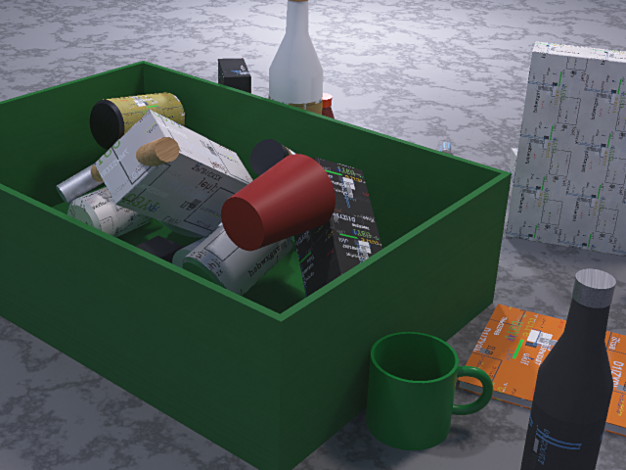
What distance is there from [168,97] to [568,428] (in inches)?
29.73

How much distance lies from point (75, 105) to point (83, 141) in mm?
56

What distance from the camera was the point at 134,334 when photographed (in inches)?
35.01

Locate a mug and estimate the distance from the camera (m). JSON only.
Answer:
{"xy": [417, 402], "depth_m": 0.843}

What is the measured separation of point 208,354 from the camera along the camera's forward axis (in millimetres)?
825

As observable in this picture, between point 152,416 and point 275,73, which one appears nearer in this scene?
point 152,416

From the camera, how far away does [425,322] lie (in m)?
0.973

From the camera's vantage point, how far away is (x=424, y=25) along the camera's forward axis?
87.53 inches

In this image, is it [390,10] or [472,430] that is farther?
[390,10]

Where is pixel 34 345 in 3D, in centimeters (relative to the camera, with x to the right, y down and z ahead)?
(-30.2, 11.9, 100.0)

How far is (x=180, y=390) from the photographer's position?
2.866ft

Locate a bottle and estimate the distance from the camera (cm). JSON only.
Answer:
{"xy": [573, 384], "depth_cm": 72.0}

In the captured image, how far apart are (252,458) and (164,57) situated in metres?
1.264

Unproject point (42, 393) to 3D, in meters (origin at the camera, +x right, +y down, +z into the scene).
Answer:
(-0.272, 0.159, 0.928)

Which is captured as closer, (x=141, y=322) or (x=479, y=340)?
(x=141, y=322)

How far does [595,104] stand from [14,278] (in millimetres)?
722

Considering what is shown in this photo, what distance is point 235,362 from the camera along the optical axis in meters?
0.805

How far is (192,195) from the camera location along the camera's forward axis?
1025 mm

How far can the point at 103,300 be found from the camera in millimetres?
903
